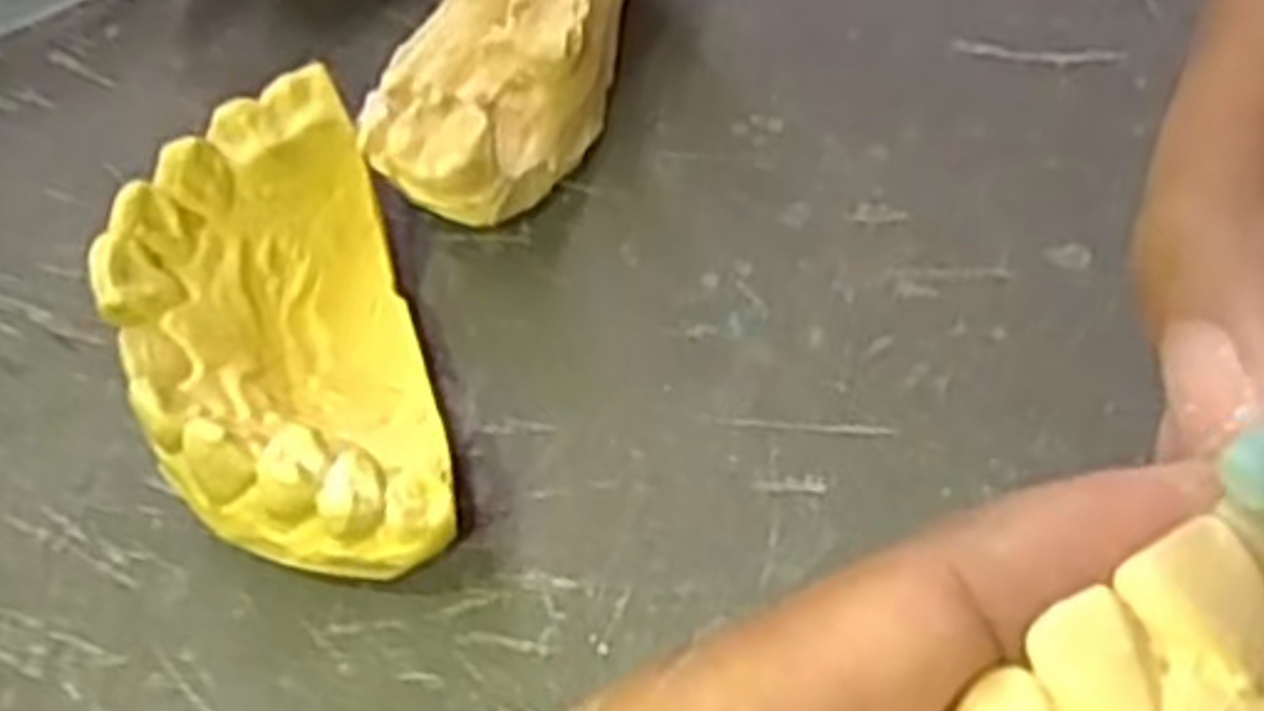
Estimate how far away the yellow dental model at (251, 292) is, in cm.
16.7
